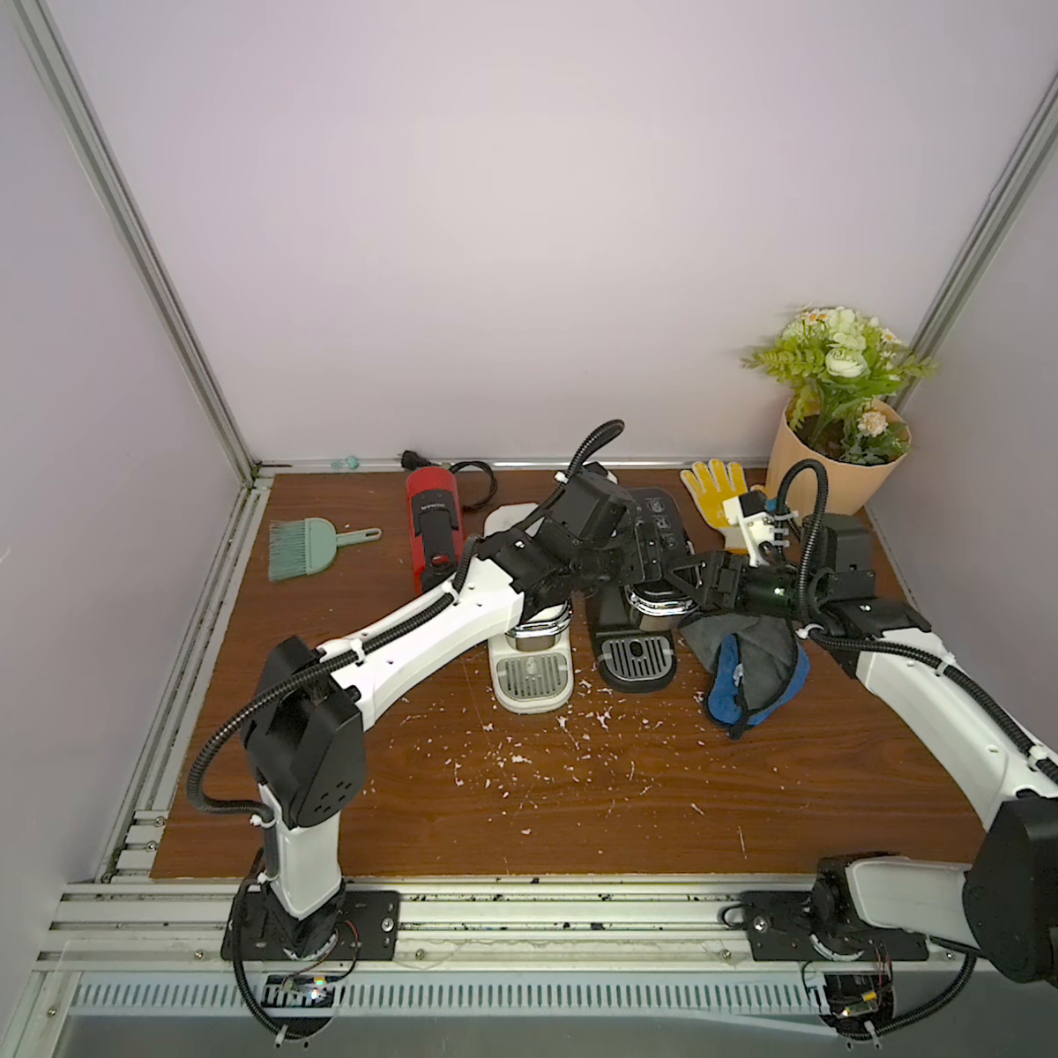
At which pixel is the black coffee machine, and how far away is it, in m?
(642, 608), 0.770 m
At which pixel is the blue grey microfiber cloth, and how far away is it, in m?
(756, 666), 0.929 m
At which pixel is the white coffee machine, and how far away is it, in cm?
(530, 671), 93.9 cm
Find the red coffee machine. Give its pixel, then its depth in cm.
(435, 504), 91.3 cm
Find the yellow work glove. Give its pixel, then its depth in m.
(711, 487), 1.199 m
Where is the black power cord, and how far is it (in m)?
(408, 459), 1.252 m
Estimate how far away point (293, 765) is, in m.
0.487
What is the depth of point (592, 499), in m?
0.616
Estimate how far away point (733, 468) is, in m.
1.228
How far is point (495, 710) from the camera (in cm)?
92.5
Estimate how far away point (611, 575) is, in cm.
72.3
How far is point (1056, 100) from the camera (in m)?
0.770
